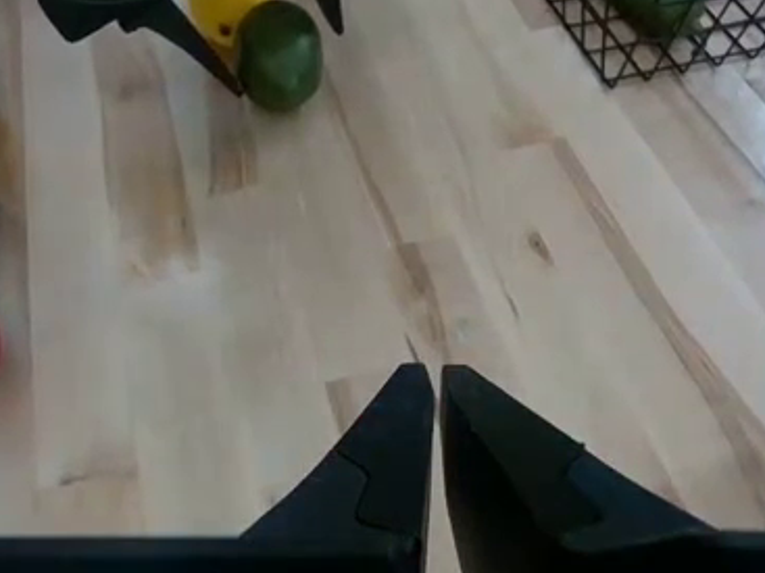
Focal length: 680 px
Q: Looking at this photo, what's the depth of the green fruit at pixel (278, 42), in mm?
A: Approximately 380 mm.
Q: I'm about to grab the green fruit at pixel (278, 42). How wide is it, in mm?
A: It's about 47 mm across.
